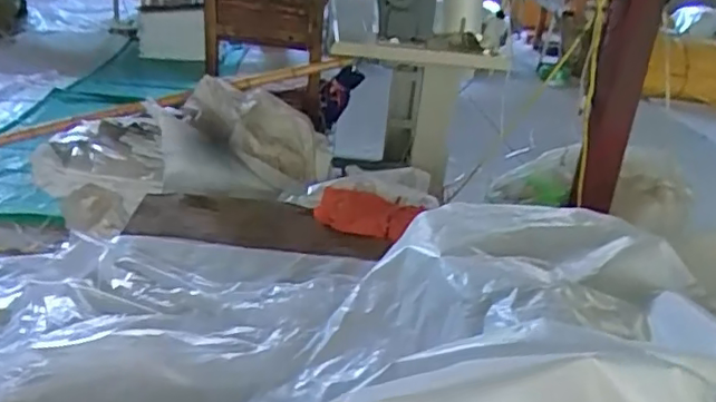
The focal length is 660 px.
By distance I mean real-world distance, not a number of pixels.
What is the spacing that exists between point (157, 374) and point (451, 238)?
473mm

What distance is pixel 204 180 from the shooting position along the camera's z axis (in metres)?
1.630

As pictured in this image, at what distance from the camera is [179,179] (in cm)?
163.9

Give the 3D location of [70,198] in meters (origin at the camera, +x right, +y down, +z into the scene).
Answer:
(-0.759, -0.005, 1.749)

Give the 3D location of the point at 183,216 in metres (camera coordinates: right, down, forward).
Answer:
(-0.378, 0.034, 1.429)

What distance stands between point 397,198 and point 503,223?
2.373 ft

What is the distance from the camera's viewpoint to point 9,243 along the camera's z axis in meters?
2.169

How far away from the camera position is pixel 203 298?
1084 millimetres

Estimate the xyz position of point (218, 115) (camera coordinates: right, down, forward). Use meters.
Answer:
(-0.421, -0.258, 1.991)

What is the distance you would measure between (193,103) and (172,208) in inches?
25.90

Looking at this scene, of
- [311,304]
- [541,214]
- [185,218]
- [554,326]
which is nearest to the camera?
[554,326]

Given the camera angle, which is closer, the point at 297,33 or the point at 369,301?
the point at 369,301

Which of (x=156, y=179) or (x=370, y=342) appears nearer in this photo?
(x=370, y=342)

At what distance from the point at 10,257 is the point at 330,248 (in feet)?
3.794

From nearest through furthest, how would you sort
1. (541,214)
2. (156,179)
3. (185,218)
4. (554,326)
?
(554,326) → (541,214) → (185,218) → (156,179)

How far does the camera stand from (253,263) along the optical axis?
1273mm

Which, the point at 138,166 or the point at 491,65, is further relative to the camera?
the point at 491,65

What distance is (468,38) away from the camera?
79.31 inches

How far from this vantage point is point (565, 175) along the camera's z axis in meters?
2.129

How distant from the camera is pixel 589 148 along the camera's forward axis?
2.012m

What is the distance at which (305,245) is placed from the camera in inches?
54.82

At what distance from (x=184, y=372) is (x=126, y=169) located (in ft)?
3.026

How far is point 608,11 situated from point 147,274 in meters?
1.555
